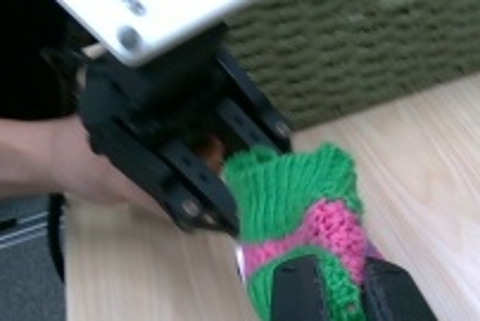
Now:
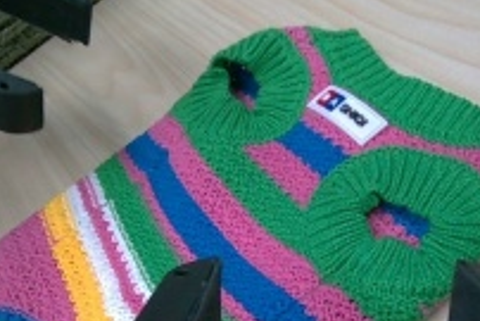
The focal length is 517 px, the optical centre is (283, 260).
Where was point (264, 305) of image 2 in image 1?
out of view
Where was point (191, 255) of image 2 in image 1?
out of view
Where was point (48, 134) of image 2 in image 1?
[361, 212]
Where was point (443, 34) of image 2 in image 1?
out of view
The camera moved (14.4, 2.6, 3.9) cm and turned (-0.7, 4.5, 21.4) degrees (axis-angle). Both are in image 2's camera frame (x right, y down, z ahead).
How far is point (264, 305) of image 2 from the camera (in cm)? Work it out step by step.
Match in image 1: out of view, so can't triangulate
Depth by eye ≈ 17.4 cm
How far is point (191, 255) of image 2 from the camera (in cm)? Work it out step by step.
Match in image 1: out of view, so can't triangulate
Depth by eye ≈ 20.1 cm
